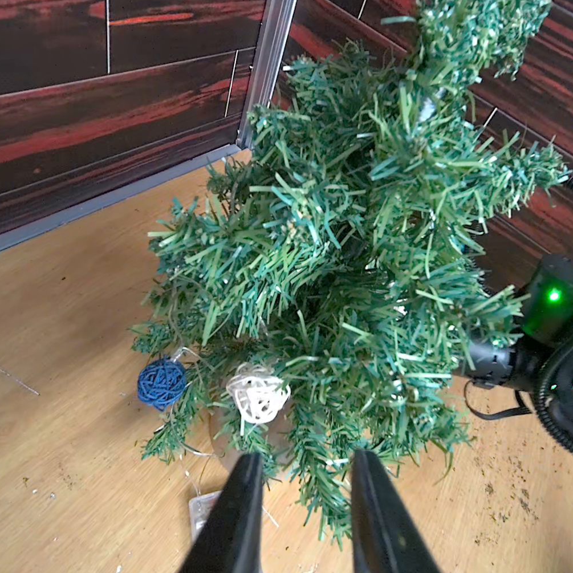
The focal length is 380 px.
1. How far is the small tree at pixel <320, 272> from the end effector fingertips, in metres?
0.103 metres
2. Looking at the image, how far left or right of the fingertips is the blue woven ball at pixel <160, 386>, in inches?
3.5 inches to the left
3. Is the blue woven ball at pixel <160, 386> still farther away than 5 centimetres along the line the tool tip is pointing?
yes
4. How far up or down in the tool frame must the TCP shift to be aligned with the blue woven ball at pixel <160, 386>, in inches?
3.7 inches down
